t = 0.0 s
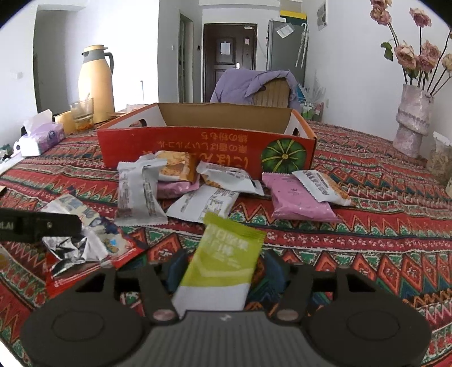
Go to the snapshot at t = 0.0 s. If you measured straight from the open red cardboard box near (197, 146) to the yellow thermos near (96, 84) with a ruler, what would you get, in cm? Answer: Roughly 62.1 centimeters.
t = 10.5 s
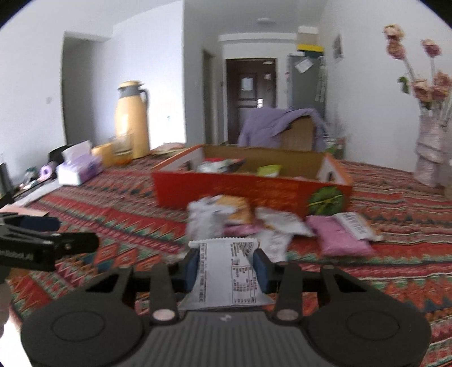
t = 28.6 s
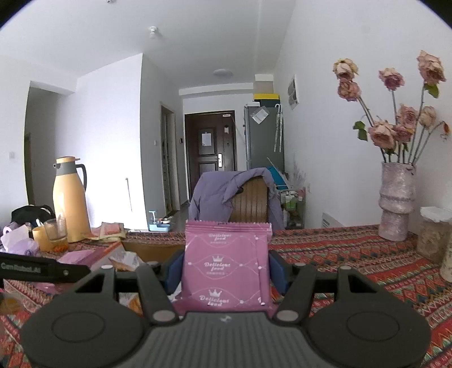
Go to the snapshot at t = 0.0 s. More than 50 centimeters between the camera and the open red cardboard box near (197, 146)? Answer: no
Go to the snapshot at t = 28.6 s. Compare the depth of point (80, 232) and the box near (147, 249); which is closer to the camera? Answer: I'd say the box near (147, 249).
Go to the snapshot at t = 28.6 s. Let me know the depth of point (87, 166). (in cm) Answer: About 270.4 centimeters from the camera.
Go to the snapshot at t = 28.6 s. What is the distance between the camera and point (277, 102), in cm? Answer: It's 286.5 centimeters away.
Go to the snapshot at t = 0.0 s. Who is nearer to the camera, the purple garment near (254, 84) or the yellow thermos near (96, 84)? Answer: It's the yellow thermos.
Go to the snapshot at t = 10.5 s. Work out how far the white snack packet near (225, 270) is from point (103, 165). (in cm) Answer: About 71.4 centimeters, straight-line.
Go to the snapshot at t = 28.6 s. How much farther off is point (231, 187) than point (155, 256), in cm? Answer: Point (231, 187) is 78.6 centimeters farther back.
